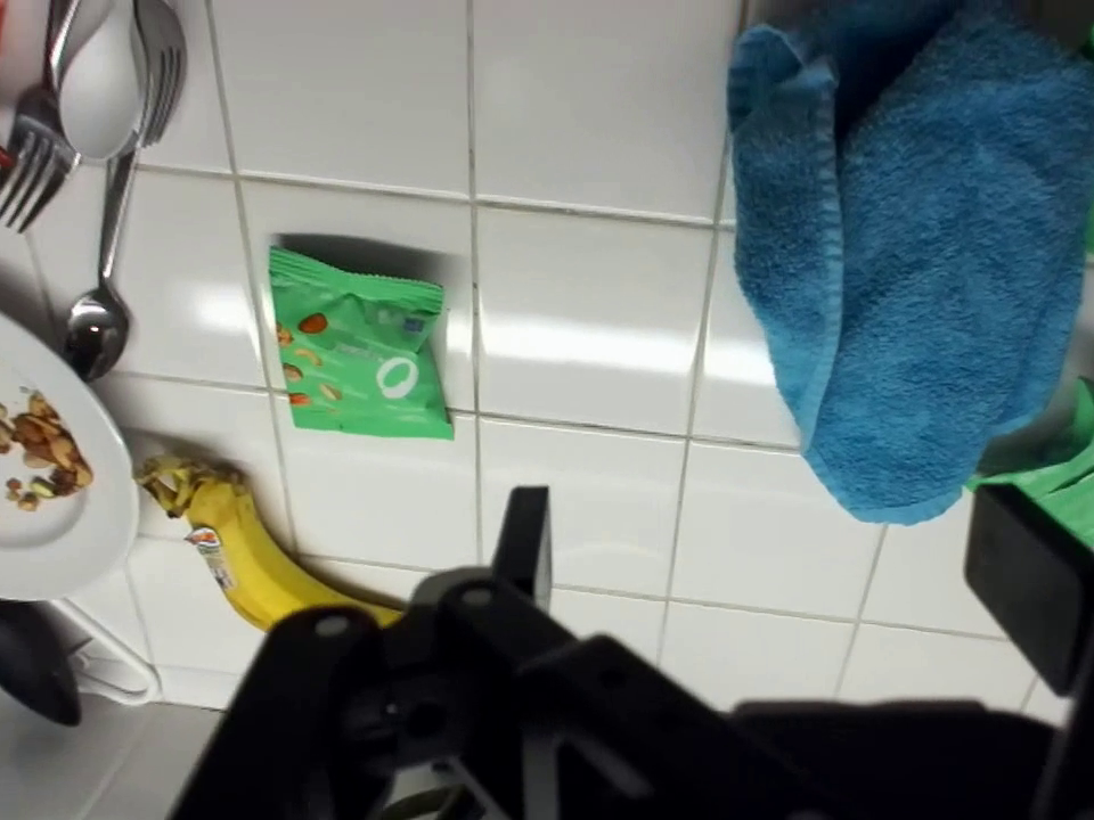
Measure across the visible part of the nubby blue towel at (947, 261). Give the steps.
Real span ≈ 14.0 cm
Edges: (735, 261), (1083, 261)
Span in pixels = 1083 − 735 = 348 px
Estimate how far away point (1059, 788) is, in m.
0.074
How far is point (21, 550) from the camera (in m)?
0.495
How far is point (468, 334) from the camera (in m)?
0.416
